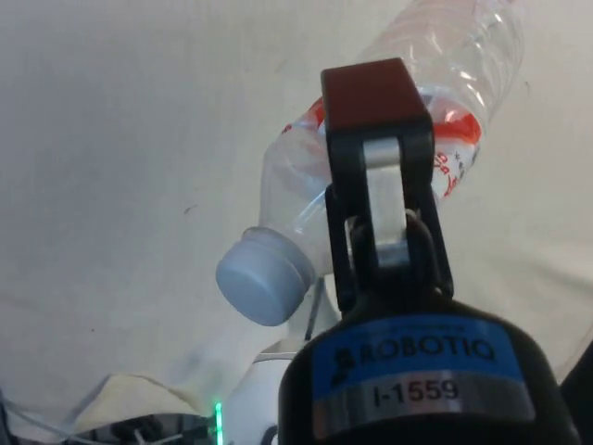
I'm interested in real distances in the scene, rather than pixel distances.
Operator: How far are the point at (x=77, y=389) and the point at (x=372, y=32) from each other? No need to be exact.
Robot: approx 56cm
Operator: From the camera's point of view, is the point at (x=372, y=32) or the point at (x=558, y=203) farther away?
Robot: The point at (x=558, y=203) is deeper.
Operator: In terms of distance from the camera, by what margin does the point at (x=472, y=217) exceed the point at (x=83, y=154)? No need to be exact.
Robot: It's 12cm farther away.
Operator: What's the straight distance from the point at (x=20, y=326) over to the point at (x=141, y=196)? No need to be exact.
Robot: Approximately 23cm.
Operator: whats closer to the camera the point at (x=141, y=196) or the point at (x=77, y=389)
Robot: Looks like the point at (x=141, y=196).
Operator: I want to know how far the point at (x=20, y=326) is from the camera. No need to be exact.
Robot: Its depth is about 64cm.
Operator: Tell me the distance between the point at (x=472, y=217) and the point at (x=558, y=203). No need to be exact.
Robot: roughly 10cm
